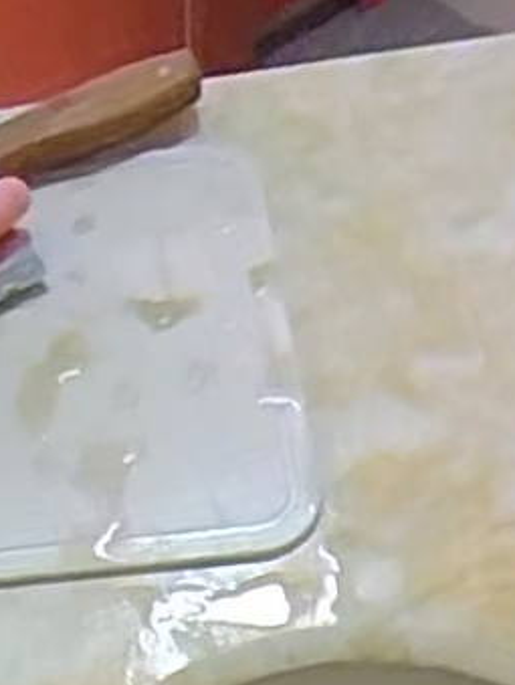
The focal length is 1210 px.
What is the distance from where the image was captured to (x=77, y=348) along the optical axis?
0.511m

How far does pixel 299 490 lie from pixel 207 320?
0.095 metres

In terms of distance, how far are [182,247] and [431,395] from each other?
0.131 meters

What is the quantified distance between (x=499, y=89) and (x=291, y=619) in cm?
30.5

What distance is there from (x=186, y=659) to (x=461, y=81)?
33.4cm

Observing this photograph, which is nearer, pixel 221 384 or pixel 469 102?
pixel 221 384

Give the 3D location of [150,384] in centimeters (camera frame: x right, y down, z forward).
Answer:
(-4.4, 1.8, 50.4)

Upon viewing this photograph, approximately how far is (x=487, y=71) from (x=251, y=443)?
0.249 m

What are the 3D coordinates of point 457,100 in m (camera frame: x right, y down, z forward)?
(0.096, -0.115, 0.622)

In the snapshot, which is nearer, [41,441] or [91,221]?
[41,441]

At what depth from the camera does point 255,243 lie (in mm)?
559

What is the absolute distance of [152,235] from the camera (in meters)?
0.554

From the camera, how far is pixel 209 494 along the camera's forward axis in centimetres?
47.2

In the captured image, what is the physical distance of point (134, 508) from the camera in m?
0.468

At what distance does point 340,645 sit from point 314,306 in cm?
16.0

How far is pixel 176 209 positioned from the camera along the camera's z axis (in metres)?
0.564

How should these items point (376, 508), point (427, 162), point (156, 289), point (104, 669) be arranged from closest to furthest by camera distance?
point (104, 669) < point (376, 508) < point (156, 289) < point (427, 162)

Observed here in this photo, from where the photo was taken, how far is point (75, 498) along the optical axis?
1.532ft

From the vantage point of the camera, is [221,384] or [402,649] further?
[221,384]

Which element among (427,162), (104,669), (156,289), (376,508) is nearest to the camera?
(104,669)

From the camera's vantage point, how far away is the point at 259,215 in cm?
57.0

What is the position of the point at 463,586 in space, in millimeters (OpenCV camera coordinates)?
(78, 92, 456)

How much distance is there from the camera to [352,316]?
533 millimetres
